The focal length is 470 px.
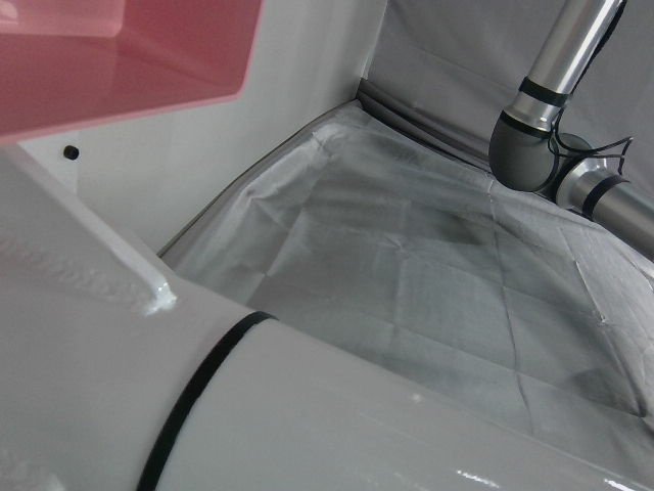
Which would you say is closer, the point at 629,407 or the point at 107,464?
the point at 107,464

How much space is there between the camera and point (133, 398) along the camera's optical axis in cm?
19.0

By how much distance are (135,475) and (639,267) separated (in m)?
1.174

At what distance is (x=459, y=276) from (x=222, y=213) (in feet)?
1.326

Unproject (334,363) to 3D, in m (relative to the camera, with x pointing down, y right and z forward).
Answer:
(0.056, 0.003, 0.225)

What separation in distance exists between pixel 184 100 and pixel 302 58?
0.537m

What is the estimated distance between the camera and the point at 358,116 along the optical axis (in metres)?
1.210

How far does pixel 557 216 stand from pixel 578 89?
0.326 m

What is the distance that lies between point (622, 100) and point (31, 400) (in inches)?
53.64

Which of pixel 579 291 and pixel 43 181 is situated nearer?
pixel 43 181

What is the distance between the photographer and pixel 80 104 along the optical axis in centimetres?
22.7

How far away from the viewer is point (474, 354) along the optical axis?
0.640 m

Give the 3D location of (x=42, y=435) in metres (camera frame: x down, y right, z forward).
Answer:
(0.075, -0.114, 0.186)

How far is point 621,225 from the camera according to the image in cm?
80.7

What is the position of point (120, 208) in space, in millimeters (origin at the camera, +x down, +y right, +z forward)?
(-35, -195, 442)

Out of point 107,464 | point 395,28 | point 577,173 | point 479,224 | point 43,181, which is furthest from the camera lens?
point 395,28

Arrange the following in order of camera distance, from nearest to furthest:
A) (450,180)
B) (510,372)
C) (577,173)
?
(510,372) < (577,173) < (450,180)

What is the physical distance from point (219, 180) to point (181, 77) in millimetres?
325

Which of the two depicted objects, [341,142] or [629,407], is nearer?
[629,407]

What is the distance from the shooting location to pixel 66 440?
7.31 inches

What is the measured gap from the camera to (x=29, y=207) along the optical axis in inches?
8.13

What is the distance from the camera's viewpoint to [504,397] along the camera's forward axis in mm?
589

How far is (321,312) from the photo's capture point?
612 millimetres
